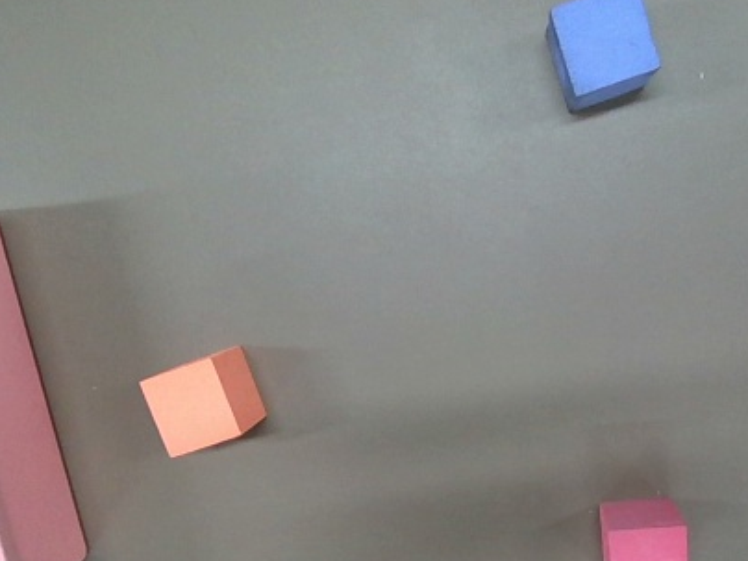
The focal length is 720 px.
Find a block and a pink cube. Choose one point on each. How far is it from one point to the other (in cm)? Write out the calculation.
Block: at (600, 34), depth ≈ 46.5 cm
Pink cube: at (645, 534), depth ≈ 52.8 cm
Offset in the image plane ≈ 34.1 cm
Depth offset = 52.8 - 46.5 = 6.3 cm
Total distance = √(offset in the image plane² + depth offset²) = √(34.1² + 6.3²) = 34.7 cm
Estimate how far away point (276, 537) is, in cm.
61.3
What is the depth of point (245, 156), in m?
0.551
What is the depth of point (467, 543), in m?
0.605
